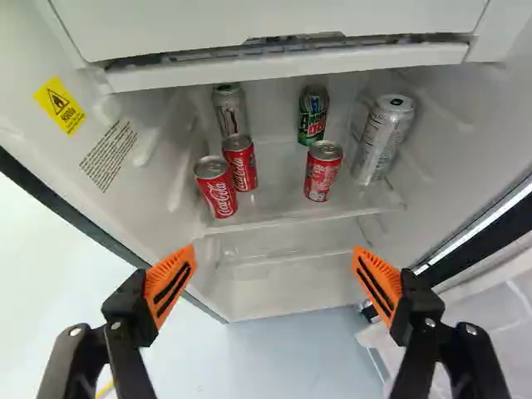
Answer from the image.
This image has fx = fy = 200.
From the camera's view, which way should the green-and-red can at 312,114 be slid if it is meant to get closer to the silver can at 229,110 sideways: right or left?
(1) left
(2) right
(1) left

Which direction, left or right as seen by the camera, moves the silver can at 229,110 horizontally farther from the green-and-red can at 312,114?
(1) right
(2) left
(2) left

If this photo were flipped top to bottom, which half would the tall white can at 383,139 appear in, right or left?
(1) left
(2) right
(2) right

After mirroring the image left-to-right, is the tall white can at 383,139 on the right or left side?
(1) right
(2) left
(2) left

